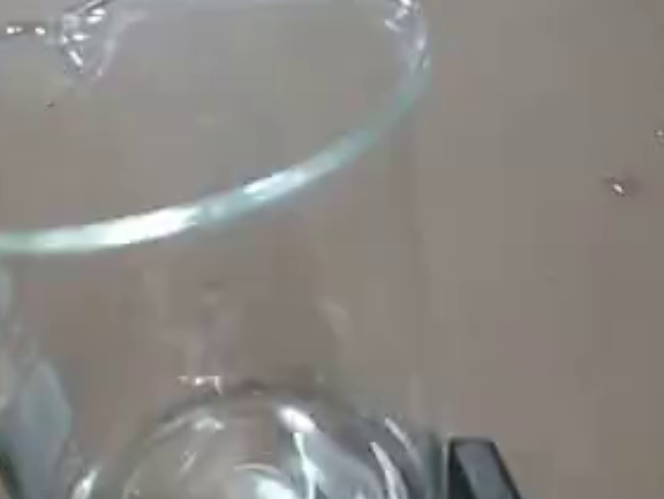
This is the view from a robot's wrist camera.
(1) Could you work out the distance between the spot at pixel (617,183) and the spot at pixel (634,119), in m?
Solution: 0.037
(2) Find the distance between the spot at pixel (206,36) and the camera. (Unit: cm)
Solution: 16.7
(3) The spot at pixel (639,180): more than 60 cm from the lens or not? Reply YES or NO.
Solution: NO.
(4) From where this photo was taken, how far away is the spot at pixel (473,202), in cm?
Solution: 25.9
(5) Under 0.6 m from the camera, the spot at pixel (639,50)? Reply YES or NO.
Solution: YES.
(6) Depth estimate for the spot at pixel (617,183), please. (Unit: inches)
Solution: 10.1
